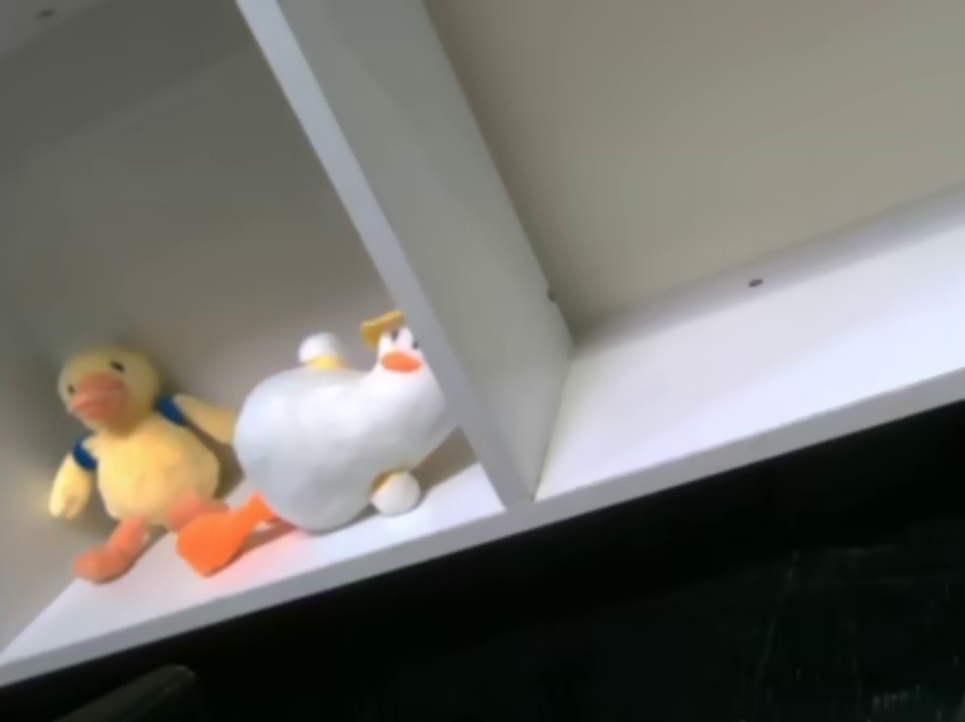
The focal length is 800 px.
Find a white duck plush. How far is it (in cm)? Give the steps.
Pixel: (341, 426)
Edge pixels: (280, 374), (328, 527)
Span in pixels = √((328 - 280)² + (527 - 374)²) = 160 px
Actual span ≈ 7.5 cm
Depth = focal length · actual span / span in pixels = 800 · 7.5 / 160 = 37.5 cm
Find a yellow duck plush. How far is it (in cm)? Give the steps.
Pixel: (147, 460)
Edge pixels: (134, 561), (150, 359)
Span in pixels = √((150 - 134)² + (561 - 359)²) = 203 px
Actual span ≈ 11.9 cm
Depth = focal length · actual span / span in pixels = 800 · 11.9 / 203 = 46.9 cm
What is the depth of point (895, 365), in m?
0.306
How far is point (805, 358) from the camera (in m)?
0.340
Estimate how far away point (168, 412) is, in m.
0.475
